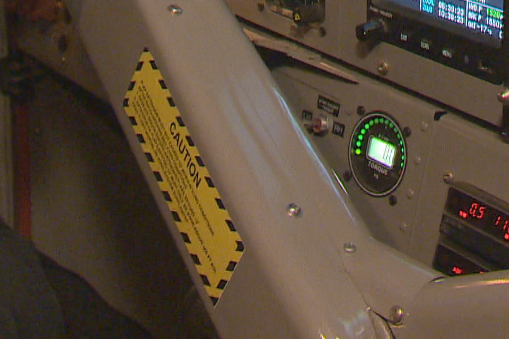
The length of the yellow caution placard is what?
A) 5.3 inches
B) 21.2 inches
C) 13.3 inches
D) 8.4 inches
A
